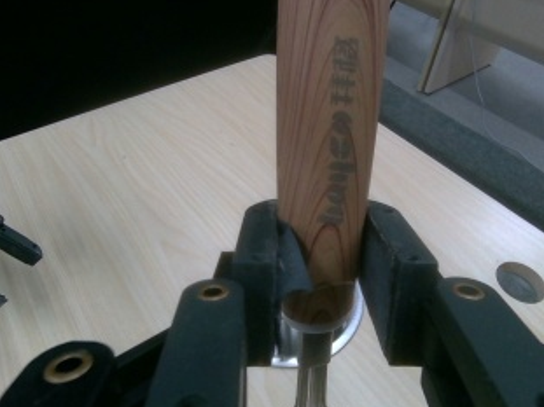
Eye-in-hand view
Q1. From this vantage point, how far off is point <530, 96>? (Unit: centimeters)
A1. 167.9 centimetres.

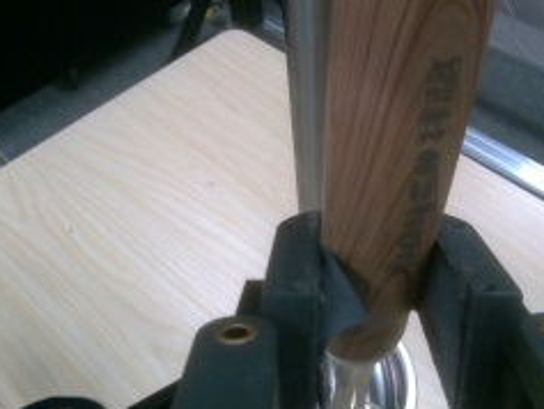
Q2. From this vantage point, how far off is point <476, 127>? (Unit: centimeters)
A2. 133.2 centimetres.

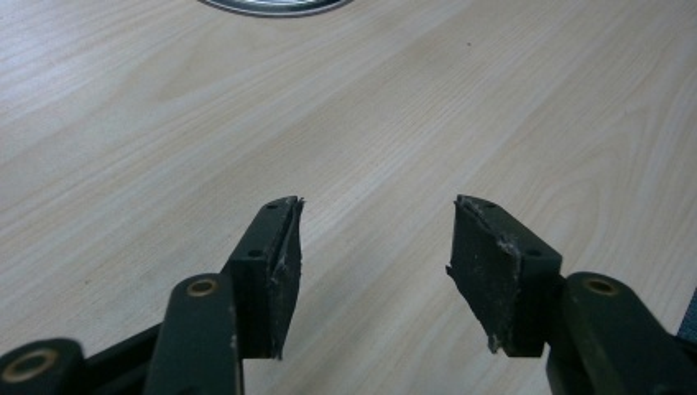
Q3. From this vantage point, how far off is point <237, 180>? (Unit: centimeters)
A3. 15.8 centimetres.

